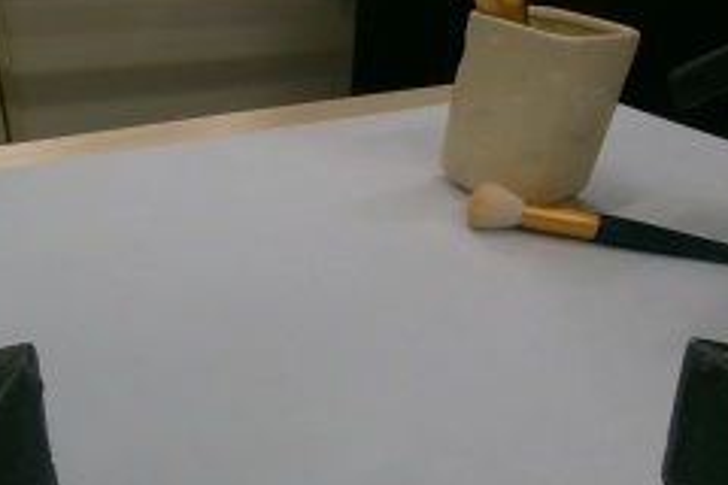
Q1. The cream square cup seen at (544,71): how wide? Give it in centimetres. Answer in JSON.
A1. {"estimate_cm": 9.6}

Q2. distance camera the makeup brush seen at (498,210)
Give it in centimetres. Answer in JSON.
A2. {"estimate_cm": 39.2}

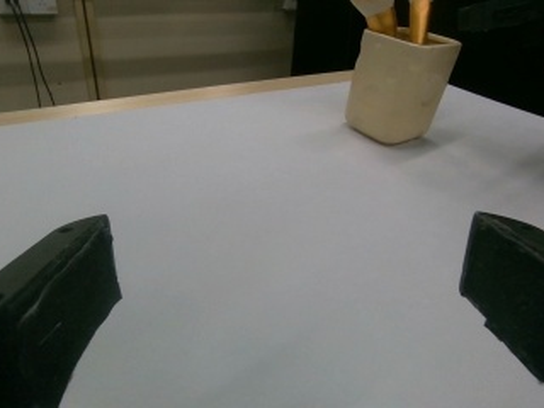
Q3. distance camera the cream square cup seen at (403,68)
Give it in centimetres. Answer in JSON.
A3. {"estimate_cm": 36.5}

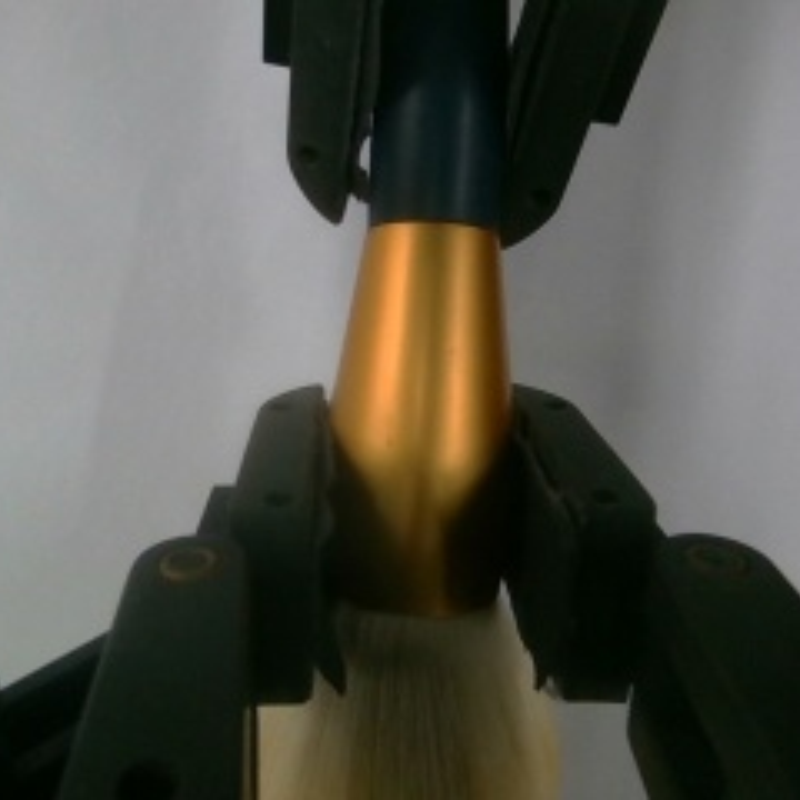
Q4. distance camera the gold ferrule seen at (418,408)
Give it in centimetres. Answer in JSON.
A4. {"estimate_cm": 7.5}

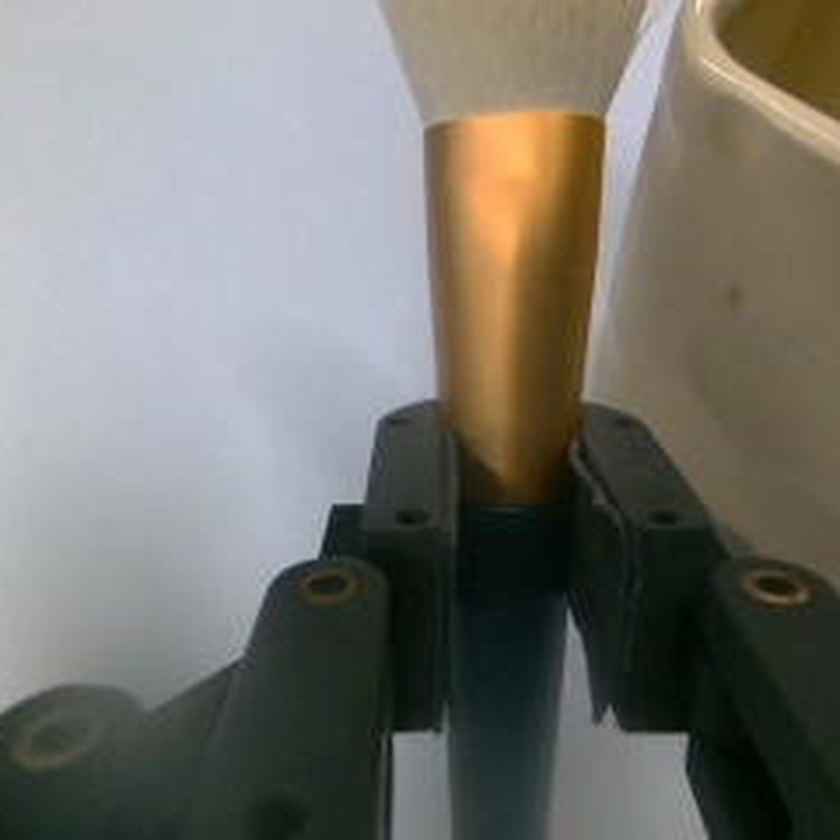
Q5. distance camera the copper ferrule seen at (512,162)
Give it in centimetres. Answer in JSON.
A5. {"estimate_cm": 7.5}

